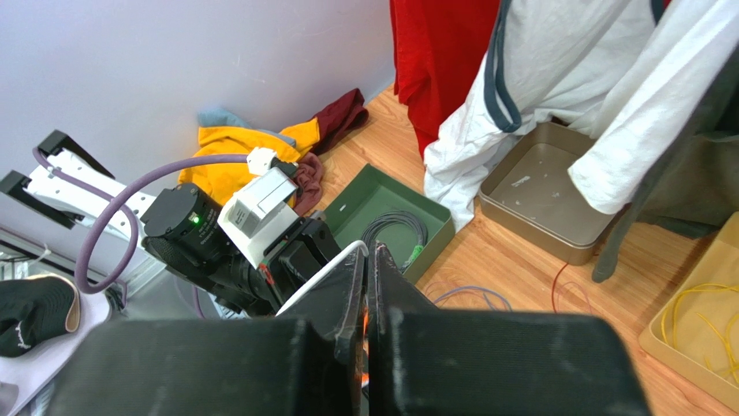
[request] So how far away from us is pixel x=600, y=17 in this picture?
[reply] Looks like 46.4cm.
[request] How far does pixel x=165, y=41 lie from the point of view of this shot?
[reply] I'd estimate 63.7cm.
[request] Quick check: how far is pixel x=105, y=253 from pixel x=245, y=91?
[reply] I get 43.9cm.
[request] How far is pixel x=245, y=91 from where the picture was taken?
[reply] I'd say 76.0cm.
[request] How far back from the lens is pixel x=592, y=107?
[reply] Its depth is about 56.6cm.
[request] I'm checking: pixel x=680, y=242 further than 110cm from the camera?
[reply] Nope.
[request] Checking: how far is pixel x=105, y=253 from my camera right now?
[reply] Somewhere near 75.6cm.
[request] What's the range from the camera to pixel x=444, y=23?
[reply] The depth is 51.2cm.
